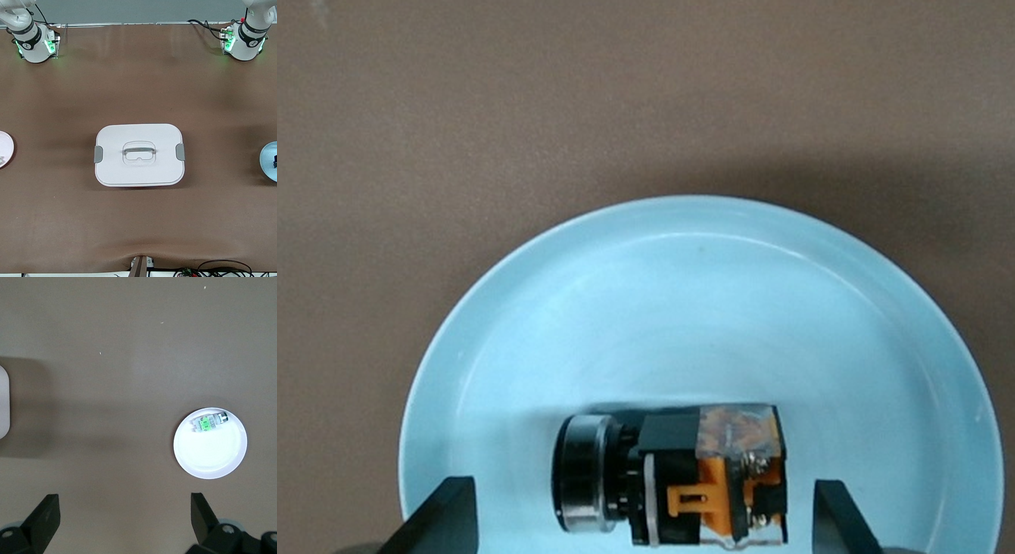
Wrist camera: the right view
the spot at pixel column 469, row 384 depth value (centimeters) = 18.7
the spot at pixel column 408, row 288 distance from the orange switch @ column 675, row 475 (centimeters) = 10.8
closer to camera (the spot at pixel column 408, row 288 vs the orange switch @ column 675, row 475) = orange switch @ column 675, row 475
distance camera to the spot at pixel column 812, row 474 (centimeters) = 18.1
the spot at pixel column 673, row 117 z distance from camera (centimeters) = 17.7
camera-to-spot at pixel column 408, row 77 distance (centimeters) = 18.5
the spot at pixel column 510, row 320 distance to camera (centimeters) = 18.3
